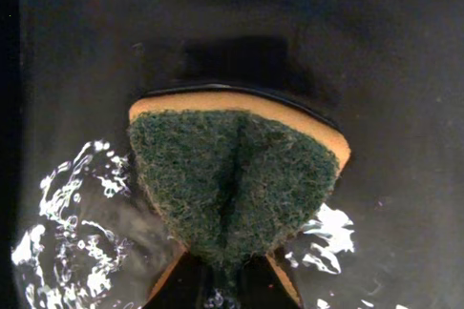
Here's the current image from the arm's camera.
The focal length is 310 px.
For a straight-on approach to the sponge near column 242, row 160, shift the end effector 0.6 centimeters to the right and 2.8 centimeters up.
The z-distance from the camera to the sponge near column 242, row 160 is 8.8 centimeters.
